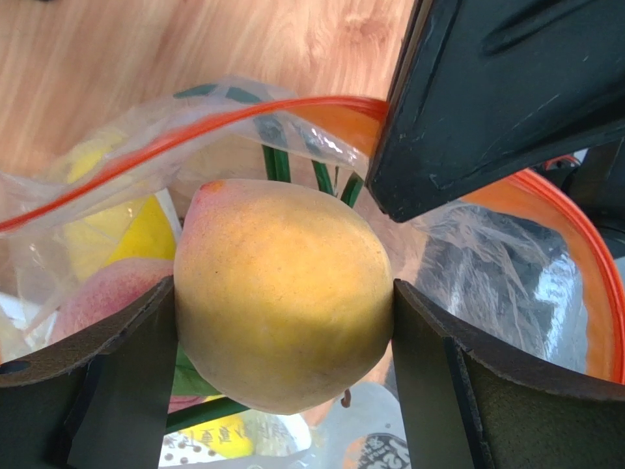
the yellow-orange fruit width (real): 67mm
the yellow-orange fruit depth: 118mm
